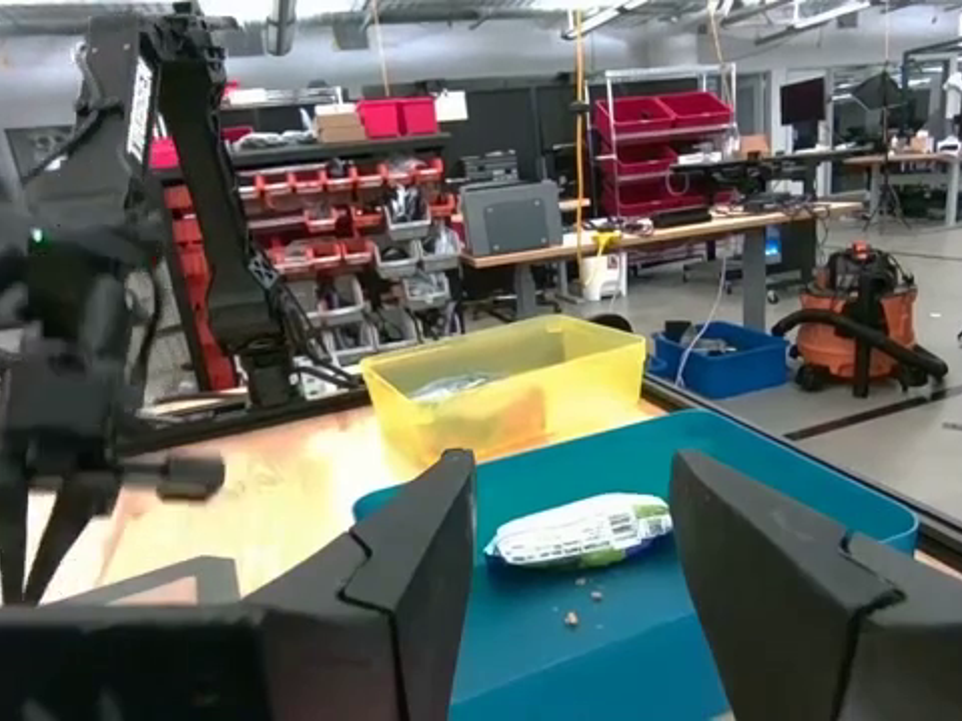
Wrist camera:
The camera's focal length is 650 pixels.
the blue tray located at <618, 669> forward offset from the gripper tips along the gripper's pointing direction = 4.4 in.
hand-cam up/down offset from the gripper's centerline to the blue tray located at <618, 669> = Down by 6.2 in.
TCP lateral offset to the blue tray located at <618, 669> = Right by 1.3 in.
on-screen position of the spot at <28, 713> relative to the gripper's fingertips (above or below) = Below.
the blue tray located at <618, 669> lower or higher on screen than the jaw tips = Lower.
